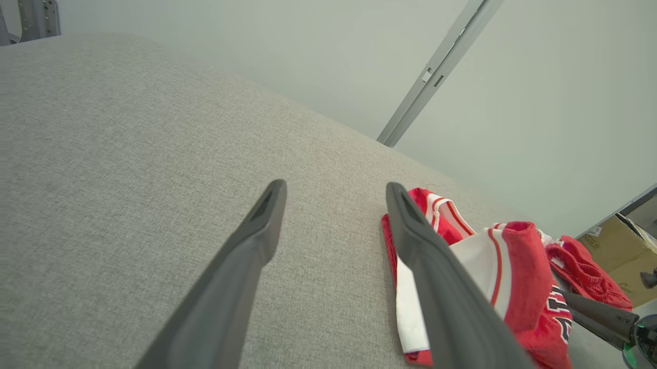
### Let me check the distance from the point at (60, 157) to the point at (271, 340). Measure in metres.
roughly 0.200 metres

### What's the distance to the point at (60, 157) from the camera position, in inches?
roughly 6.8 inches

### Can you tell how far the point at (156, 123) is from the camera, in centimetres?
roughly 23.9 centimetres

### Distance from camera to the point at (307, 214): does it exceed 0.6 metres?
no

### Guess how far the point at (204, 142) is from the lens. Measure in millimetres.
roughly 248 millimetres

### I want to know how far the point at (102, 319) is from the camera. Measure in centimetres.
roughly 12.9 centimetres

